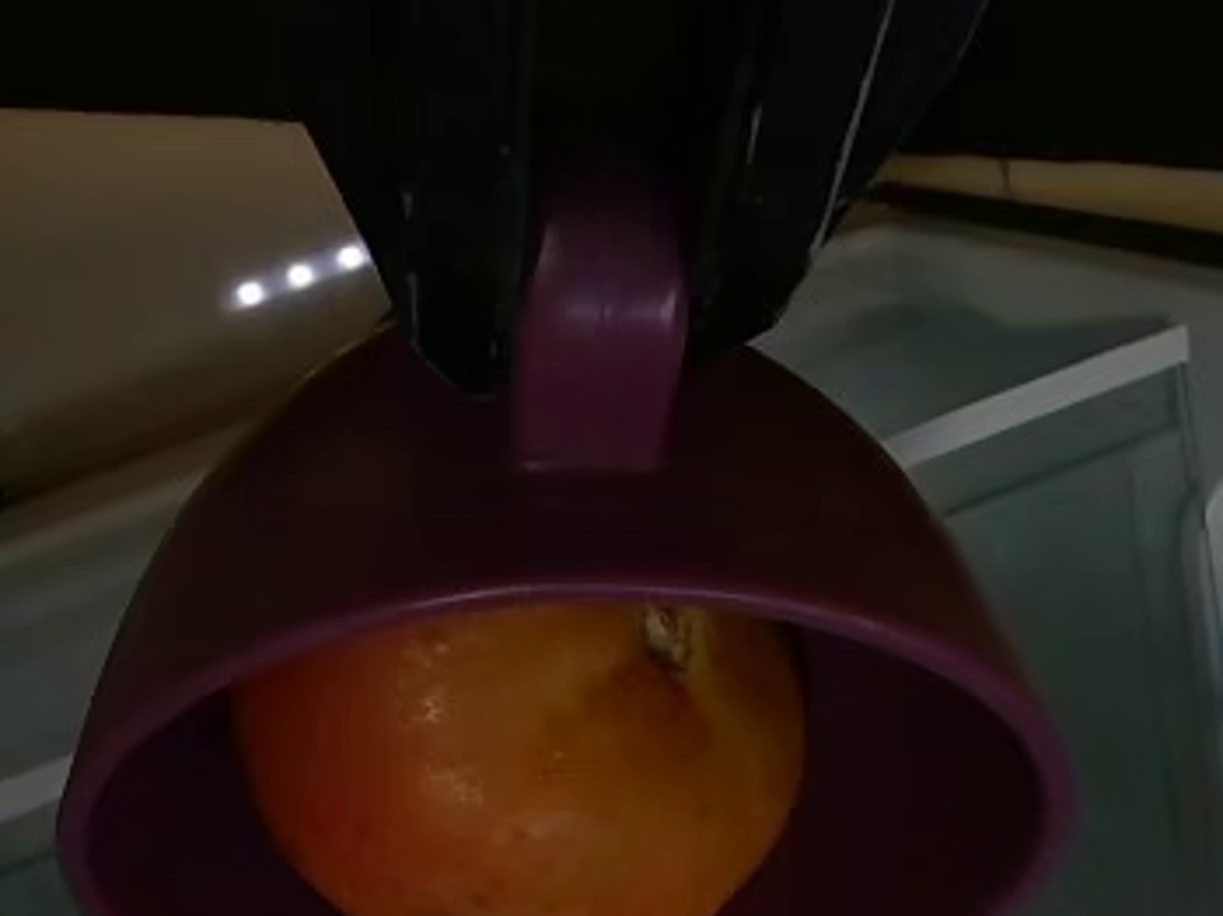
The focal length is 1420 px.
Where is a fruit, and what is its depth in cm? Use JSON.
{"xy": [536, 791], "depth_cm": 11.0}
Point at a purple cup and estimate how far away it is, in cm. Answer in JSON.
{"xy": [389, 501], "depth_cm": 9.0}
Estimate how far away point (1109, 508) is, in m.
0.44
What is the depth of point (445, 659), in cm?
10.8
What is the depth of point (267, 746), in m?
0.12
